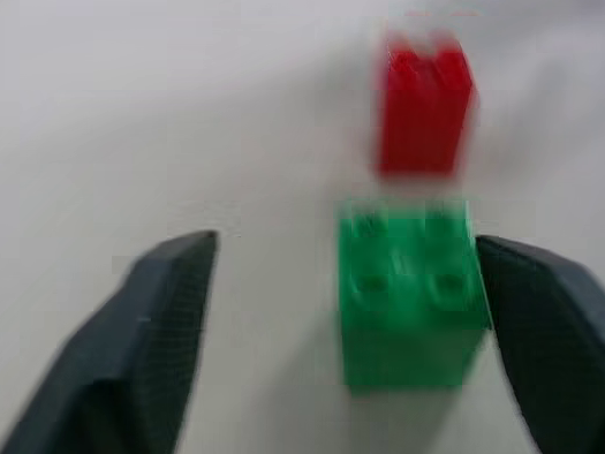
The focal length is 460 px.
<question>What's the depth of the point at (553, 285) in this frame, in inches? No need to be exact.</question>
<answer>3 inches</answer>
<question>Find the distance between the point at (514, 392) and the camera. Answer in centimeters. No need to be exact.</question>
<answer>8 centimeters</answer>
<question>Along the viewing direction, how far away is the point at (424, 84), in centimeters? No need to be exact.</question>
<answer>16 centimeters</answer>
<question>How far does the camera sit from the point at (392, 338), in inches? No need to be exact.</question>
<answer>4 inches</answer>
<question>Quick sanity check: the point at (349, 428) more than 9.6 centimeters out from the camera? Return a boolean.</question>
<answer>true</answer>
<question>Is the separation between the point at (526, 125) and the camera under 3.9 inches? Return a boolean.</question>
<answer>false</answer>
